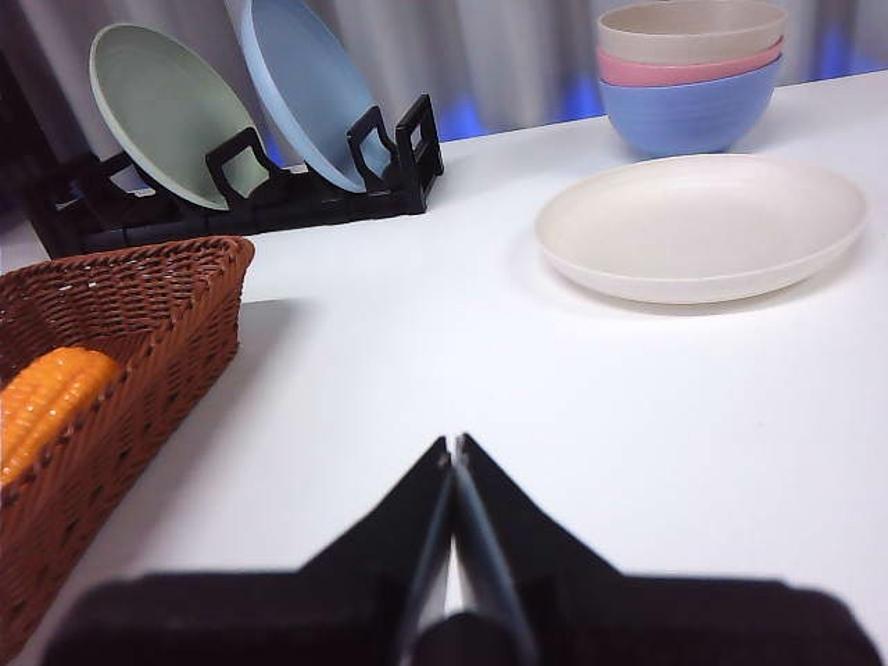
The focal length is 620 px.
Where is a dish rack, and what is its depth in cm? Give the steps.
Position in the image: (75, 207)
Endpoints: (31, 223), (440, 151)
Apparent size = sqrt((440 - 31)^2 + (223 - 151)^2) = 415 px
True size: about 42.5 cm
Depth = focal length * true size / apparent size = 620 * 42.5 / 415 = 63.5 cm
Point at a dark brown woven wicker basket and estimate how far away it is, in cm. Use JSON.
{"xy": [158, 305], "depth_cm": 43.2}
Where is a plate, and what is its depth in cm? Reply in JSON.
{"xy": [695, 228], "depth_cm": 44.1}
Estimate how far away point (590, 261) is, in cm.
42.9
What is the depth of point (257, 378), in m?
0.39
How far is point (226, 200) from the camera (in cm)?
61.0
